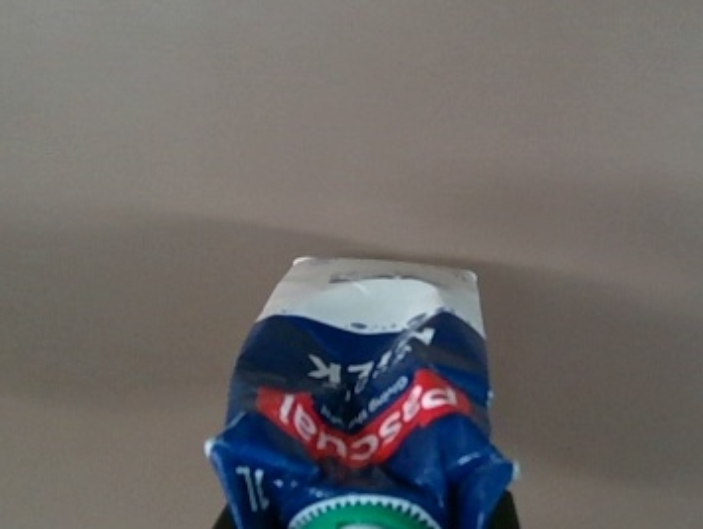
The scene depth at the spot at x=660, y=149 is 35.0 cm.
Seen from the camera, the spot at x=531, y=129 lies at a depth of 35.3 cm.
Measured from the camera, the closer of the spot at x=644, y=171 and the spot at x=422, y=357 is the spot at x=422, y=357.
The image puts the spot at x=408, y=365 at a depth of 17.1 cm.
The Euclidean distance from the spot at x=543, y=446 to the spot at x=648, y=367 measures 6.8 cm.
Straight-line distance, the spot at x=422, y=357 to the spot at x=660, y=149: 23.2 cm.
